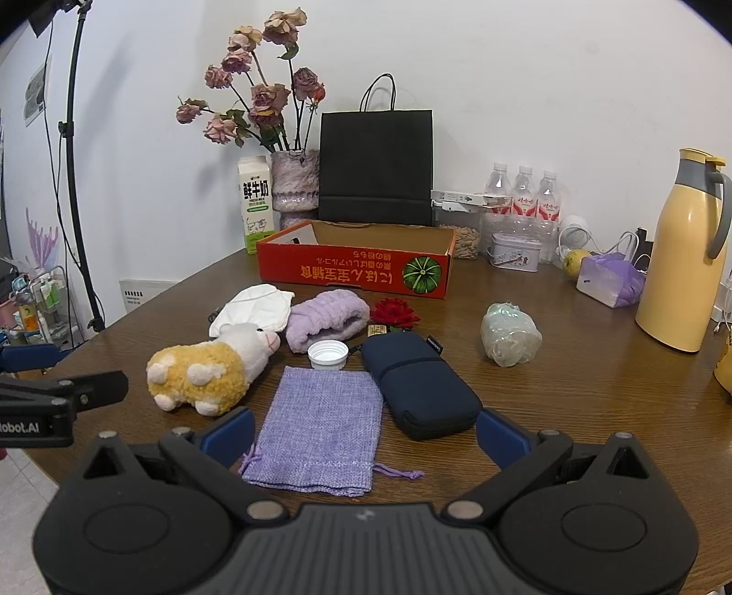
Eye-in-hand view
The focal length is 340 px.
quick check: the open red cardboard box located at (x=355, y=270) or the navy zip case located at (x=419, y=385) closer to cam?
The navy zip case.

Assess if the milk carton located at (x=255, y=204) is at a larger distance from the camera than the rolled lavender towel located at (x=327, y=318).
Yes.

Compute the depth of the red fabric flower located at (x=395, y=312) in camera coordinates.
40.3 cm.

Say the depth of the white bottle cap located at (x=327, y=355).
34.1 cm.

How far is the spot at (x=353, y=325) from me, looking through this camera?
38.4 cm.

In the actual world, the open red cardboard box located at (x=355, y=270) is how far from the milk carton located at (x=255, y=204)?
36.6 cm.

